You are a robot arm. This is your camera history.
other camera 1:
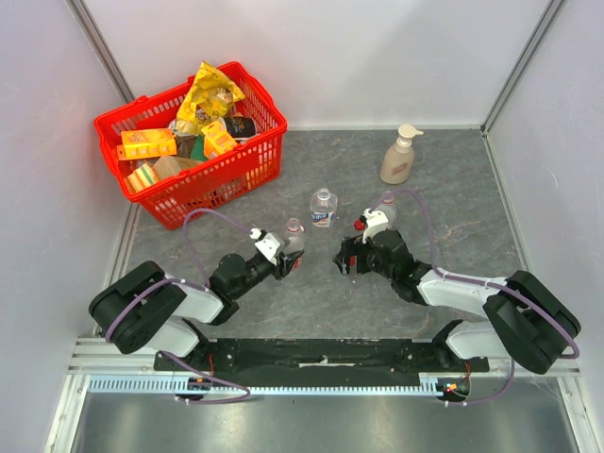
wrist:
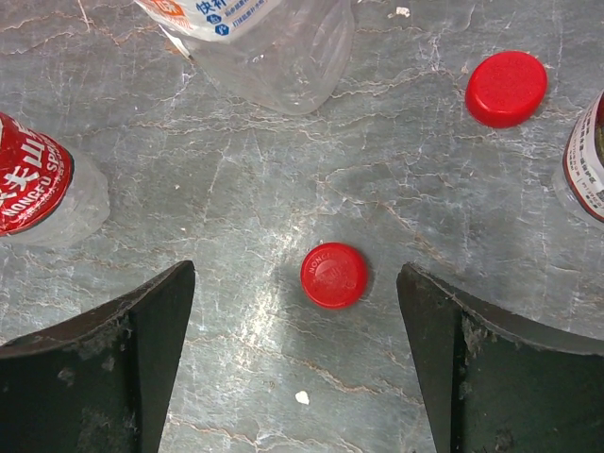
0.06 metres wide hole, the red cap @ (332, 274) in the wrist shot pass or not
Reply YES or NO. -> YES
